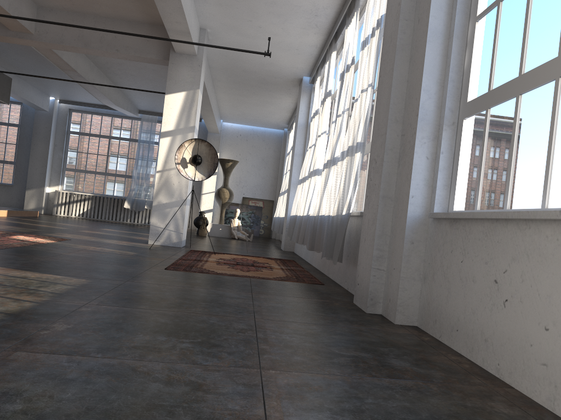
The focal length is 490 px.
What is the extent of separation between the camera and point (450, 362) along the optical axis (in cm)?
270

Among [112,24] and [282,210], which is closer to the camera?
[112,24]

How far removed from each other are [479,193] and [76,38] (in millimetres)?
8139

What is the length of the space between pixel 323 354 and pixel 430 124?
201 centimetres

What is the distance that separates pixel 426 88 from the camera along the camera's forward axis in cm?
367

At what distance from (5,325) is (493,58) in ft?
10.7

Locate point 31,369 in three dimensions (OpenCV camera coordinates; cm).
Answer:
(-105, 58, 188)

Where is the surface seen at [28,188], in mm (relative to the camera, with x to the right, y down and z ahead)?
(-9279, -1078, 16491)

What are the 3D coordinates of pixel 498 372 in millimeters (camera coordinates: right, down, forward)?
(1021, 788, 2510)

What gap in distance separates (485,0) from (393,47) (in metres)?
0.88

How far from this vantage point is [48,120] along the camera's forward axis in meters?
16.6

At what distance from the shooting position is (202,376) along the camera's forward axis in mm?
2021

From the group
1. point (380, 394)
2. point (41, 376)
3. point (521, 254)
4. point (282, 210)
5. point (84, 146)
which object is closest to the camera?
point (41, 376)

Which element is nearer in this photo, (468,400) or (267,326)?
(468,400)

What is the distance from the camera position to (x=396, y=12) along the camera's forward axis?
163 inches

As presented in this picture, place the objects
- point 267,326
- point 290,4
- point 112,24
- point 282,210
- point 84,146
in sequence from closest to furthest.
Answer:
1. point 267,326
2. point 290,4
3. point 112,24
4. point 282,210
5. point 84,146

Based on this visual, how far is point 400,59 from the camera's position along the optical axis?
13.2 feet

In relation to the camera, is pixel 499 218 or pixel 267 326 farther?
pixel 267 326

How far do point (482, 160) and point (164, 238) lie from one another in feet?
21.9

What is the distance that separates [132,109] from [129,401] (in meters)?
15.8

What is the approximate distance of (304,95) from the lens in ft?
36.3

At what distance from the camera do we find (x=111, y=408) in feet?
5.27

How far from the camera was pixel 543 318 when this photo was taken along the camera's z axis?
2198mm
